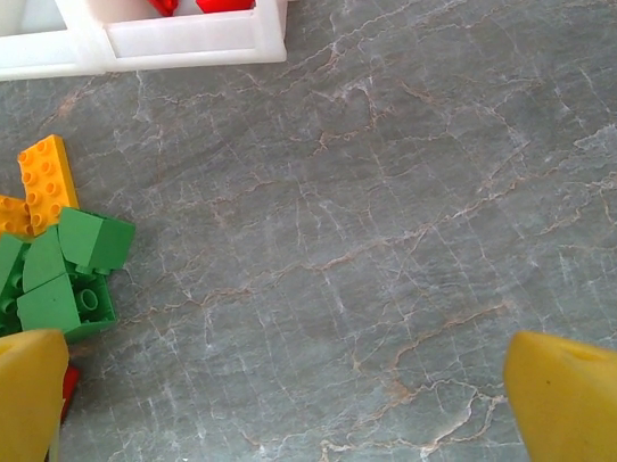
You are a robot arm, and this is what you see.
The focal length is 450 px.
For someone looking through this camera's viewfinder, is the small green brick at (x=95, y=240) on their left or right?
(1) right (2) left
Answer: (2)
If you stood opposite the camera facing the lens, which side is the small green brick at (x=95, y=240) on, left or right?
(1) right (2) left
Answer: (1)
